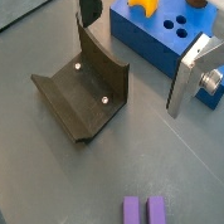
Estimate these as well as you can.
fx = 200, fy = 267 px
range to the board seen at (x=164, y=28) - 33.6 cm
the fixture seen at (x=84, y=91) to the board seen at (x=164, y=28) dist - 16.2 cm
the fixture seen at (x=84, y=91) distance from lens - 34.1 cm
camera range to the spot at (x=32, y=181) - 29.2 cm
